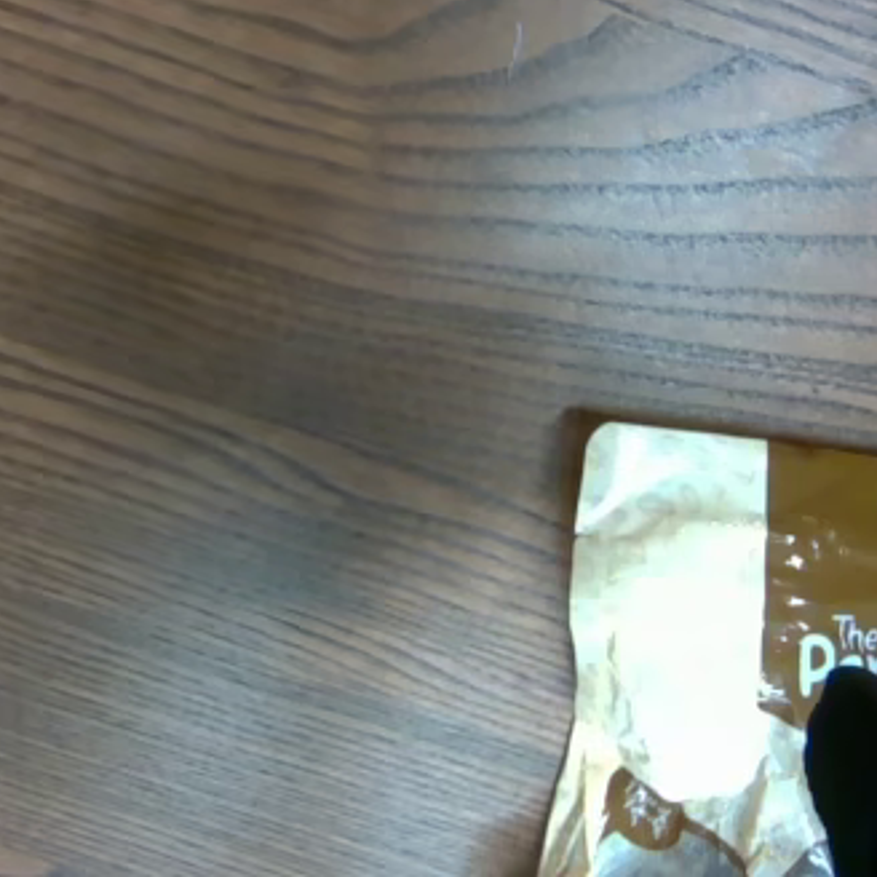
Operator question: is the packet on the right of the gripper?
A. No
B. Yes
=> B. Yes
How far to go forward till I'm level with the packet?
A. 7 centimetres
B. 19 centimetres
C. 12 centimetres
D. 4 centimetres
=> C. 12 centimetres
